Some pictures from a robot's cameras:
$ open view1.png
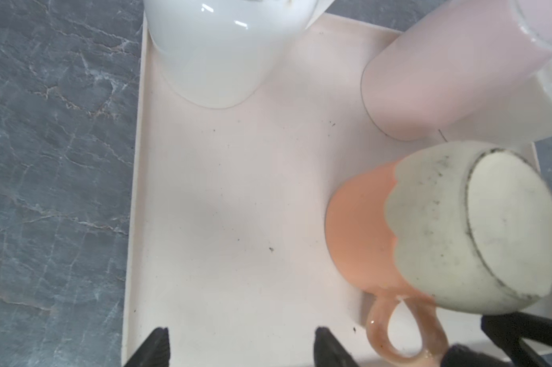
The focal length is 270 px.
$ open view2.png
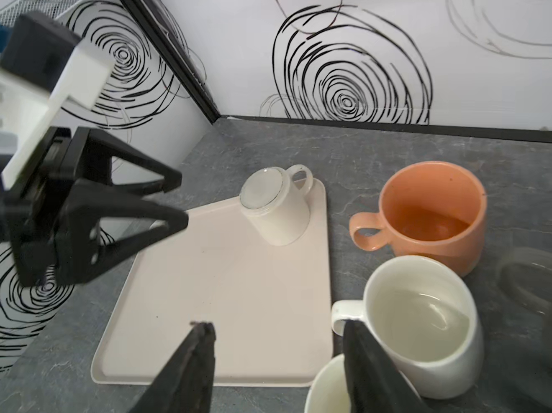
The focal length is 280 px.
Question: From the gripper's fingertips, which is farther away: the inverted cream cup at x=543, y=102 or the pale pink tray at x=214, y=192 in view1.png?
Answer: The inverted cream cup

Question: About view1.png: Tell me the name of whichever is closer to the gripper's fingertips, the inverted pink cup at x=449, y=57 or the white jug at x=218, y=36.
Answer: The white jug

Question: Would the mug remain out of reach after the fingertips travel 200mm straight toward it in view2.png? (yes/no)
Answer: Yes

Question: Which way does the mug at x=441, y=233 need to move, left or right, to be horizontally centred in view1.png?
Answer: Left

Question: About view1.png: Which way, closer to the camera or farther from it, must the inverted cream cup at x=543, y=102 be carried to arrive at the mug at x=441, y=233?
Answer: Closer

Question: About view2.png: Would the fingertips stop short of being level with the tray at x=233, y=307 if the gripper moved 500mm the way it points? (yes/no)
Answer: No

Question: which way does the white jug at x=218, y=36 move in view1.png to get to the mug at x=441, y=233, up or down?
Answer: Down

